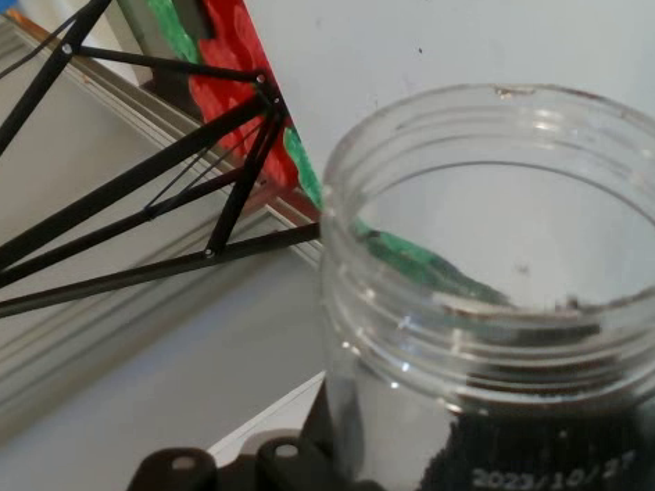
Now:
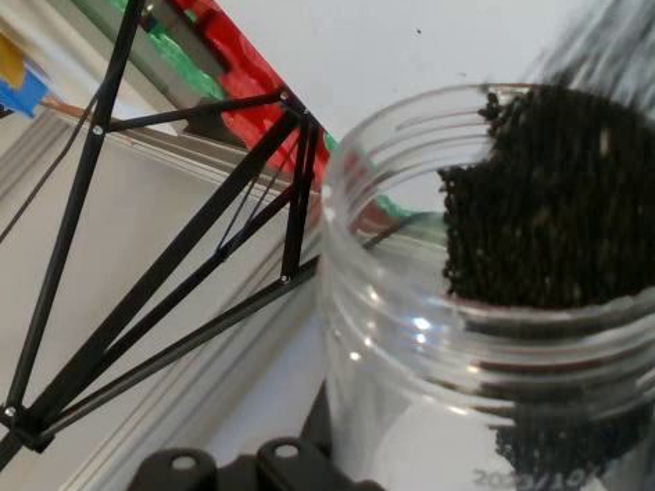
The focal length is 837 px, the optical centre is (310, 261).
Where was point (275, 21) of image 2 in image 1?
[281, 0]
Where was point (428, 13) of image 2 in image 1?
[435, 36]
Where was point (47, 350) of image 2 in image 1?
out of view
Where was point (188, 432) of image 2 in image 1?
[60, 377]
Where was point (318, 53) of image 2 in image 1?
[313, 44]
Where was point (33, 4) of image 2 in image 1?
out of view
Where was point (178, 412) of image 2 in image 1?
[56, 355]
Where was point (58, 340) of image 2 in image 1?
out of view
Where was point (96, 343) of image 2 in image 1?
out of view
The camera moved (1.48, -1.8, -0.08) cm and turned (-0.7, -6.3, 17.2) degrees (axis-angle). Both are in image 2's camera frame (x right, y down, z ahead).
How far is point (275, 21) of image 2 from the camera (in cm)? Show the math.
Match in image 1: (281, 0)
Lens distortion: small
With the camera's turn undone = (281, 0) rotated by (0.7, 6.3, -17.2) degrees = (294, -4)
Parallax in y = -4 - 21 = -25 px
Pixels from centre = -4 - 261 = -265 px
Depth = (focal length * move down - pixels from centre * move ahead) / parallax = (837 * (-1.8) - (-265) * (-0.08)) / (-25) = (-1506.6 - 21.2) / (-25) = -1527.8 / (-25) = 61.1 cm
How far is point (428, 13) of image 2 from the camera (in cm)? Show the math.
Match in image 1: (435, 36)
Lens distortion: small
With the camera's turn undone = (435, 36) rotated by (0.7, 6.3, -17.2) degrees = (454, -20)
Parallax in y = -20 - 13 = -33 px
Pixels from centre = -20 - 261 = -281 px
Depth = (focal length * move down - pixels from centre * move ahead) / parallax = (837 * (-1.8) - (-281) * (-0.08)) / (-33) = (-1506.6 - 22.48) / (-33) = -1529.08 / (-33) = 46.3 cm
